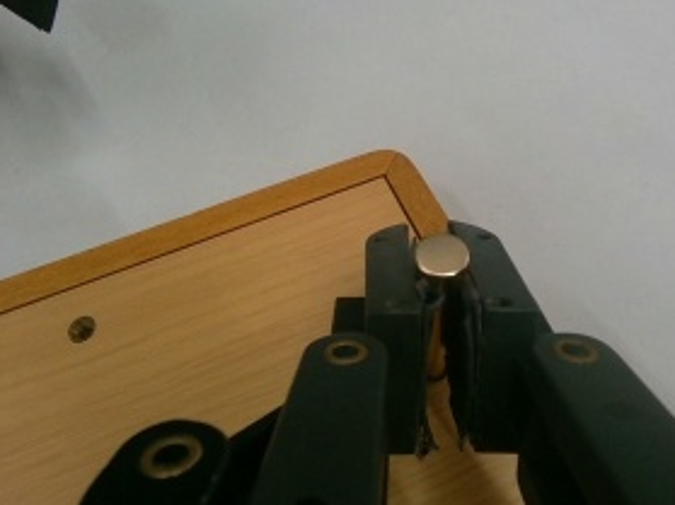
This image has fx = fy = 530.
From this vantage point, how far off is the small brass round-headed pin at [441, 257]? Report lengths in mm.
85 millimetres.

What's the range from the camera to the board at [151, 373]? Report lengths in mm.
93 millimetres.

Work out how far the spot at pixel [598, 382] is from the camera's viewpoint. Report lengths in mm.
62 millimetres.

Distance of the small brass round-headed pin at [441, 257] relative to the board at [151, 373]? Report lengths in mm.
53 millimetres.

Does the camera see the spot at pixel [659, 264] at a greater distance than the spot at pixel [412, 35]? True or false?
False.

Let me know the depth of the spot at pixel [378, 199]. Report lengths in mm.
114 millimetres.

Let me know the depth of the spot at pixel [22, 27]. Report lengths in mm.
210 millimetres.

